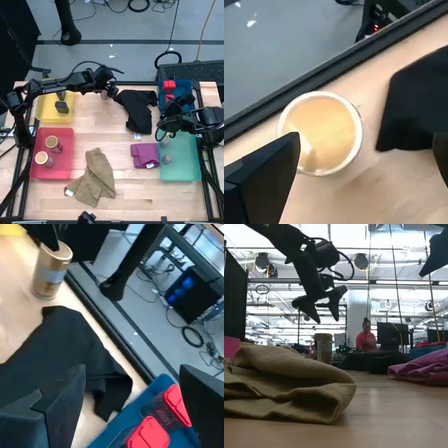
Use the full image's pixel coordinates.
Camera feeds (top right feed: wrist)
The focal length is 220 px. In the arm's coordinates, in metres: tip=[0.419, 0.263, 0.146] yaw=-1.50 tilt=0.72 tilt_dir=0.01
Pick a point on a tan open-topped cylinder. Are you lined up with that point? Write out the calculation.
Tan open-topped cylinder: at (319, 133)
Spot straight below the gripper: (358, 154)
Offset right in the picture ≈ -0.026 m
Offset up in the picture ≈ 0.015 m
Picture right, in the arm's axes = (cos(yaw), sin(yaw)) = (cos(-1.50), sin(-1.50)) = (0.071, -0.997)
Picture up, in the arm's axes = (-sin(yaw), cos(yaw)) = (0.997, 0.071)
Move = offset right * picture right + offset up * picture up = -0.026 * (0.071, -0.997) + 0.015 * (0.997, 0.071) = (0.013, 0.027) m
Target = tip + move = (0.419, 0.263) + (0.013, 0.027) = (0.432, 0.290) m
Distance to move = sqrt(0.013^2 + 0.027^2) = 0.030 m
Lined up (within 0.02 m)? 0.030 >= 0.02, so no
